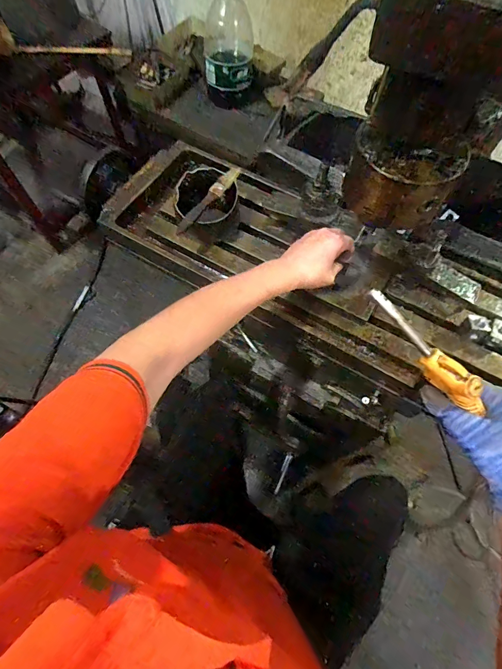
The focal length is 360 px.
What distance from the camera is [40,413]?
26.2 centimetres

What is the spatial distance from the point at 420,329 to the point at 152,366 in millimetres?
398

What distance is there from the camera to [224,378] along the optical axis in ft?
2.315

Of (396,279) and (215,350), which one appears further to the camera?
(215,350)

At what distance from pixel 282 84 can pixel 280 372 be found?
54.57 inches

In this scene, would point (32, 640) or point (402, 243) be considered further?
point (402, 243)

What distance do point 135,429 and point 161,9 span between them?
2208 millimetres

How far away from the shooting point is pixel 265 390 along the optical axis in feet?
2.284

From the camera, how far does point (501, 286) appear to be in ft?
1.871

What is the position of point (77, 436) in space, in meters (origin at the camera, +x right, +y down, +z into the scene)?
(-0.128, 0.075, 0.264)

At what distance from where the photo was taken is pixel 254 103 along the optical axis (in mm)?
1465

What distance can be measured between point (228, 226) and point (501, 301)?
1.508ft

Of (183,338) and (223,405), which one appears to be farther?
(223,405)

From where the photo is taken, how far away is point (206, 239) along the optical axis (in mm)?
609

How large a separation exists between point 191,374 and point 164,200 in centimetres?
32.4

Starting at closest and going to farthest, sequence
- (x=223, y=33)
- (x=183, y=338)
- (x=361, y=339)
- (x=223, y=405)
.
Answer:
(x=183, y=338), (x=361, y=339), (x=223, y=405), (x=223, y=33)

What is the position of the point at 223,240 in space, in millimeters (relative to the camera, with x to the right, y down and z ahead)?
(-47, -165, 625)

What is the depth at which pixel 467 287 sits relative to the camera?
52.3 centimetres

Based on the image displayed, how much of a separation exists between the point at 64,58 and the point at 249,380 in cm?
136.8

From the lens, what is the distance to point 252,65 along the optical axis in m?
1.368

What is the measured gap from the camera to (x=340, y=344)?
539 mm

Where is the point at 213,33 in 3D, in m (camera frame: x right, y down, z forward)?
(-0.134, -1.077, 1.276)

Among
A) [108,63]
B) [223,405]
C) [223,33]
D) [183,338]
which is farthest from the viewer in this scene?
[108,63]
